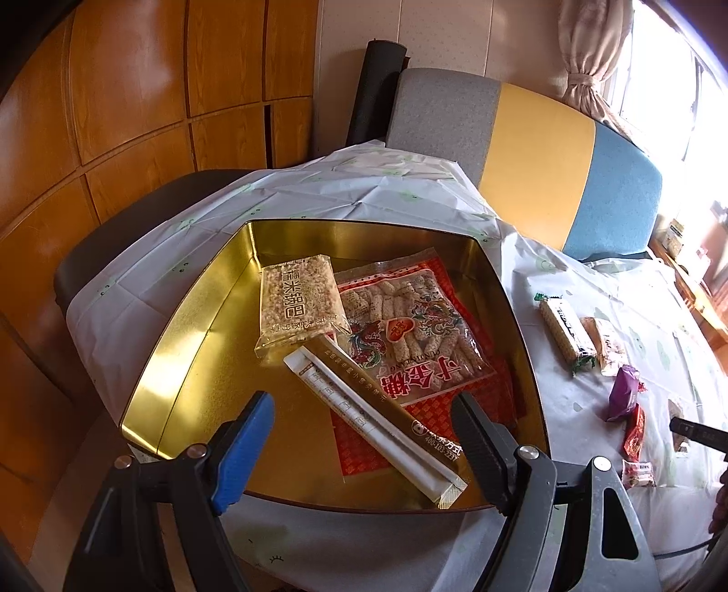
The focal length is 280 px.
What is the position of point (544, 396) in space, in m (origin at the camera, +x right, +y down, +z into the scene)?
(0.172, 0.074, 0.215)

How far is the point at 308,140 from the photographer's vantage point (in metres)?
1.215

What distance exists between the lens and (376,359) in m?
0.229

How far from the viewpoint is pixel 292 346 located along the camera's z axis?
0.794 ft

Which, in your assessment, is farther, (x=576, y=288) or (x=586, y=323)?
(x=576, y=288)

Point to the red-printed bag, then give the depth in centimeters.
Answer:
(410,328), 23.5 centimeters

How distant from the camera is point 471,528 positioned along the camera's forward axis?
0.465 feet

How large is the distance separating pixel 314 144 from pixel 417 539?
158.0 centimetres

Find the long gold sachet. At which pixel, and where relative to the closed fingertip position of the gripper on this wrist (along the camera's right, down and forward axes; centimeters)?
(373,419), offset (0.8, 3.4, 5.1)

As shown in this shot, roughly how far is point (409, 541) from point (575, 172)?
1091 millimetres

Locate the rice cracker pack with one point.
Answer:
[298,298]

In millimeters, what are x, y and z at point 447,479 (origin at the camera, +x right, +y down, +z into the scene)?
(52, 98, 144)

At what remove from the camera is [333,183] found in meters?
0.500

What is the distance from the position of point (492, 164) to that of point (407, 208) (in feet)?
2.006

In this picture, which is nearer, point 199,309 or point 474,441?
point 474,441

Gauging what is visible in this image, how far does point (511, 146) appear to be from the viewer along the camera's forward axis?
72.4cm

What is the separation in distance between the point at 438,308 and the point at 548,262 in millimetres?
282

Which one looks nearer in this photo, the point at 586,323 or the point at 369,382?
the point at 369,382

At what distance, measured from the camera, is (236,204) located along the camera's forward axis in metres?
0.451

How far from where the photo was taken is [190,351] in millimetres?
218
